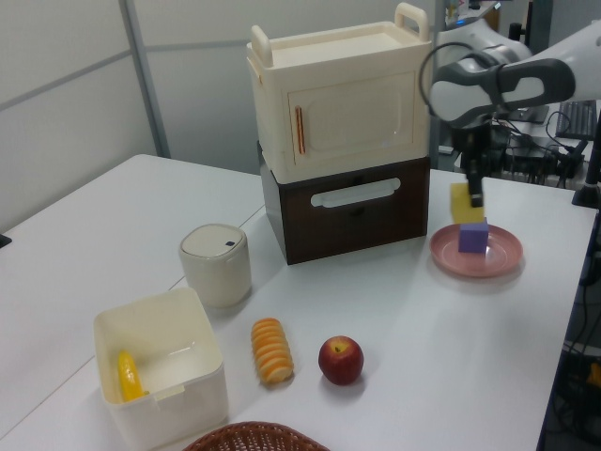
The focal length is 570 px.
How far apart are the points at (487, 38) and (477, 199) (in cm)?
32.3
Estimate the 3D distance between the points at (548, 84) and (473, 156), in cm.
33.0
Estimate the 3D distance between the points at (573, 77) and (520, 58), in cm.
18.6
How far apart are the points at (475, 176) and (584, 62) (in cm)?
36.7
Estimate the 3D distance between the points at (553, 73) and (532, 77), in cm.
2.9
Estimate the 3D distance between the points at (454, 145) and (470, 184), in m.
0.080
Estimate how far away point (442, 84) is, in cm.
90.0
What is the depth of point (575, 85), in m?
0.741
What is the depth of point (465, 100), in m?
0.876
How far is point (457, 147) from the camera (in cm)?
108.8
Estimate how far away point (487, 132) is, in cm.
106.2
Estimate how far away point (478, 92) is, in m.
0.852
